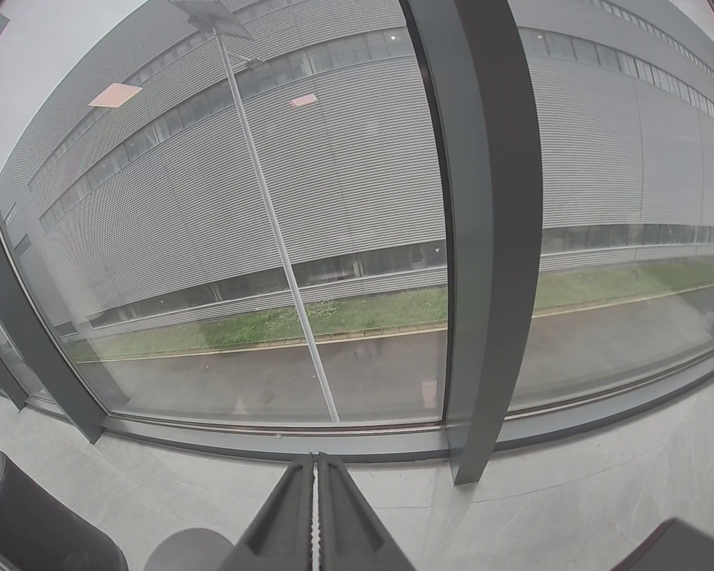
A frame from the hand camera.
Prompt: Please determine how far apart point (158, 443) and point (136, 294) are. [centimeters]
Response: It's about 61.0 centimeters.

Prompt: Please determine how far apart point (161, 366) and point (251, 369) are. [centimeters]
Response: It's about 32.9 centimeters.

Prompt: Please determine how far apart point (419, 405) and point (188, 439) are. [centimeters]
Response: It's about 76.0 centimeters.

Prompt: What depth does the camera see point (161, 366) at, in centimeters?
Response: Looks like 63.3 centimeters.

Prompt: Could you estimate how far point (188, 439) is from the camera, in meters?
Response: It's 0.661 meters away.

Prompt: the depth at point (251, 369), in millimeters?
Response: It's 612 millimeters away.

